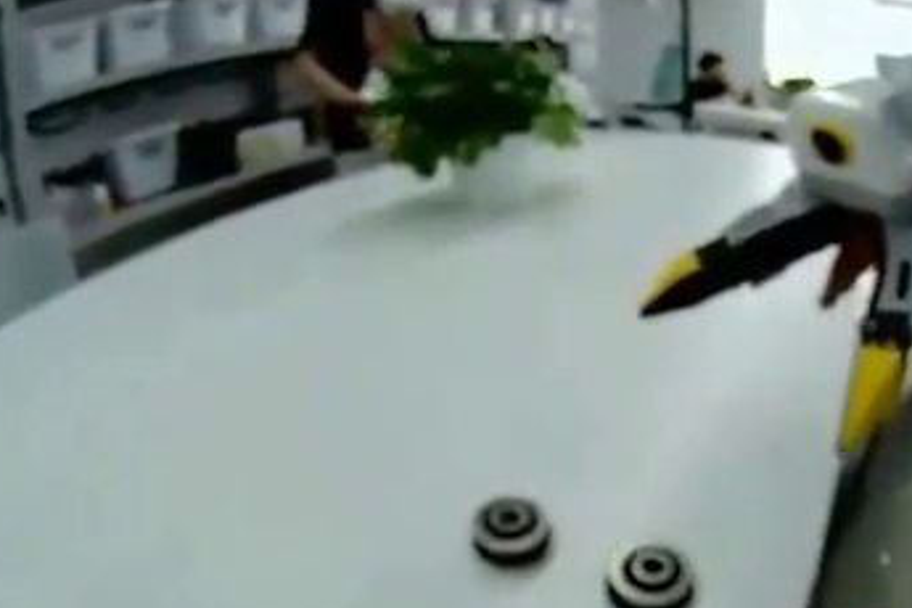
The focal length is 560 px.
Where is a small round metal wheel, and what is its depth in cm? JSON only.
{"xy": [514, 532], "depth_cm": 28.6}
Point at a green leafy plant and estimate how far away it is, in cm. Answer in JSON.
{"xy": [461, 96], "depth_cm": 76.7}
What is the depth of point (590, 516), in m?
0.318
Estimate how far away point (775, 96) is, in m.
3.632
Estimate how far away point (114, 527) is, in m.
0.309
